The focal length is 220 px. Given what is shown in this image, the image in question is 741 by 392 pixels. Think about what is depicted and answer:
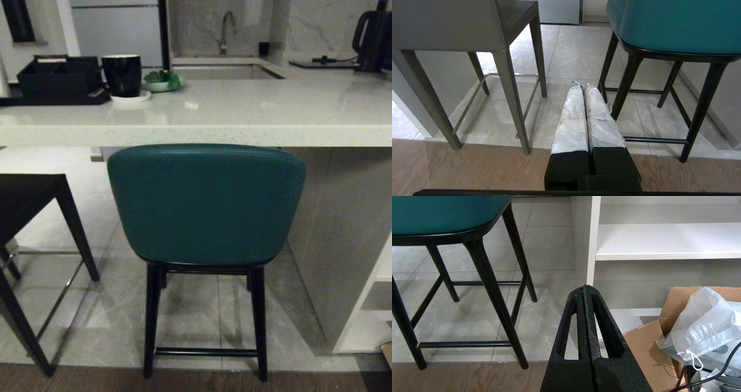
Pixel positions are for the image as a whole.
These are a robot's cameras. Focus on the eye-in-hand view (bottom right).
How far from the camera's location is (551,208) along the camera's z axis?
1938mm

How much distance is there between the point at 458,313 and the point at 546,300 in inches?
16.82

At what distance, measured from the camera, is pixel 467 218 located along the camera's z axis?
463mm

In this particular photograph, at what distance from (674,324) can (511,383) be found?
0.577 meters

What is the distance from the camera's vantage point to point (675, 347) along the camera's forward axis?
56.0 cm

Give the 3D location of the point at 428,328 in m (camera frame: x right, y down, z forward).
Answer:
(-0.626, 0.157, 0.982)

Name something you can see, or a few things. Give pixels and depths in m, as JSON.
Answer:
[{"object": "open white shelves", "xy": [686, 240], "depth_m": 0.594}]

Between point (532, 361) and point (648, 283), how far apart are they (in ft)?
2.019

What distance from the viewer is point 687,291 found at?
2.052 feet

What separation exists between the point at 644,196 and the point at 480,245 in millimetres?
583

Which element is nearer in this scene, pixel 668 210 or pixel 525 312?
pixel 668 210

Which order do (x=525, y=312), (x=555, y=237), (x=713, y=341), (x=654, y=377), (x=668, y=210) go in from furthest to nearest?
(x=555, y=237) → (x=525, y=312) → (x=668, y=210) → (x=654, y=377) → (x=713, y=341)

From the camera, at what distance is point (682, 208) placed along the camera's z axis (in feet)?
2.499

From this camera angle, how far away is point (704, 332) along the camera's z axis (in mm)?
455

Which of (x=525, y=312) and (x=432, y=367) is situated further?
(x=525, y=312)

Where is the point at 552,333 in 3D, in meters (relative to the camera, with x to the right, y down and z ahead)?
(-0.063, 0.172, 0.944)

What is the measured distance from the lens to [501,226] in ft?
5.710

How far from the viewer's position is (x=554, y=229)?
1.661m
